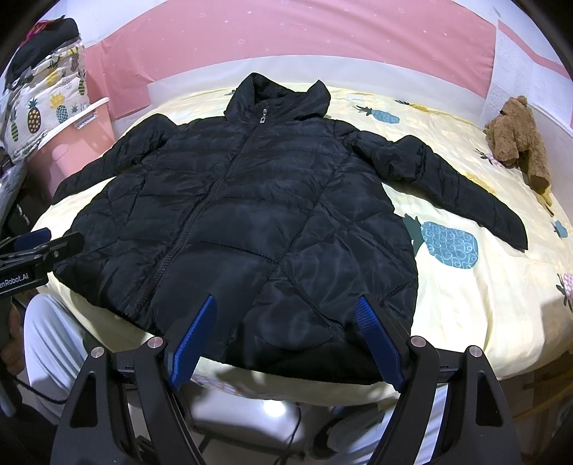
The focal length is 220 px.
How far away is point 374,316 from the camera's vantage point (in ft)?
0.29

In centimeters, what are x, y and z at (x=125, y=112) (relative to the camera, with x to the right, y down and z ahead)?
(-97.3, -77.7, 90.4)

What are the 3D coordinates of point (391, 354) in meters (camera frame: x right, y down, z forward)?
(0.040, 0.043, 0.068)

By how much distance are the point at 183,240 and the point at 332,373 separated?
194mm

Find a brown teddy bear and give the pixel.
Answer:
(519, 136)

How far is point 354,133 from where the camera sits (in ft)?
1.32

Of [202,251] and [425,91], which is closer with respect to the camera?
[202,251]

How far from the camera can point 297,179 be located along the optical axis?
11.46 inches

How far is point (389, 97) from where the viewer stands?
73.1 cm

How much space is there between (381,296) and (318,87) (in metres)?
0.56

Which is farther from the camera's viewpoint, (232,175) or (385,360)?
(232,175)

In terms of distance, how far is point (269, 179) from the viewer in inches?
11.35

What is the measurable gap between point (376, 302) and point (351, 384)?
84 millimetres

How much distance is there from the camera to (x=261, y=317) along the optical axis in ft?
0.56

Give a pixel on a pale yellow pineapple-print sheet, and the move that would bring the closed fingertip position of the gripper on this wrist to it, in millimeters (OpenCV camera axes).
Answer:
[466,286], offset (232, 23, 79)

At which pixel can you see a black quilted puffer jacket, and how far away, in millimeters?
(251, 215), 239 millimeters

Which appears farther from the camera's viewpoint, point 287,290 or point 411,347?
point 287,290

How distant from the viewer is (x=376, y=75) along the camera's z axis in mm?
672

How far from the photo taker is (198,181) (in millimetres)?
308

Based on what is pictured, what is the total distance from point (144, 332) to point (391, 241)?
270mm
